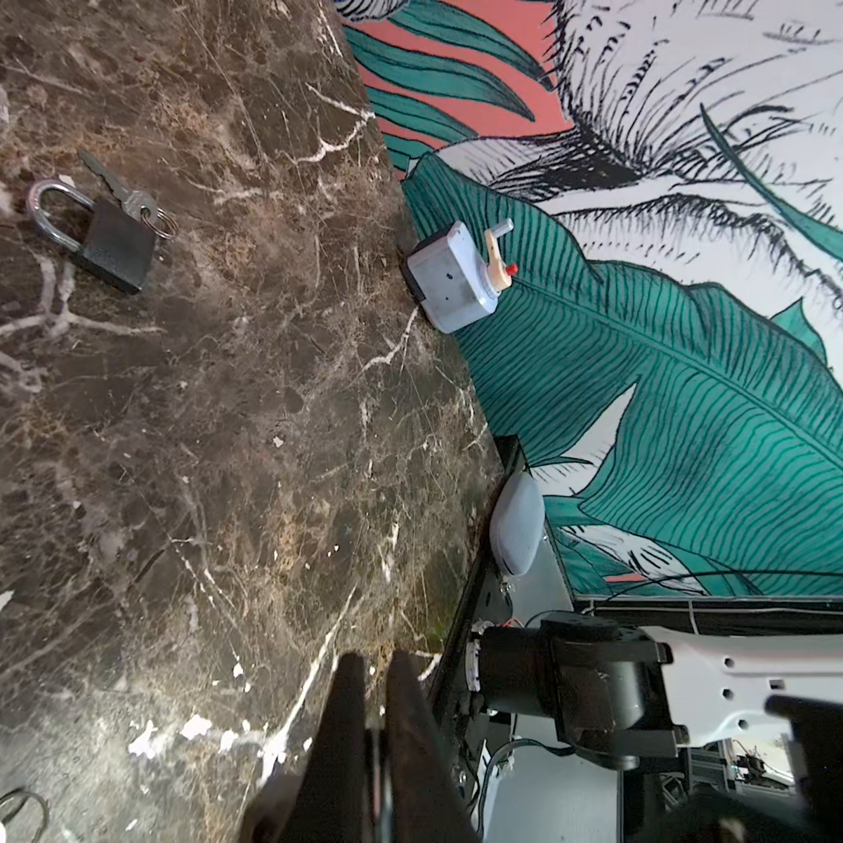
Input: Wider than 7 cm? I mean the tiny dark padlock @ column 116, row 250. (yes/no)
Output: No.
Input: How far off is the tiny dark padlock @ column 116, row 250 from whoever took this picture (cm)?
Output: Somewhere near 21.1 cm.
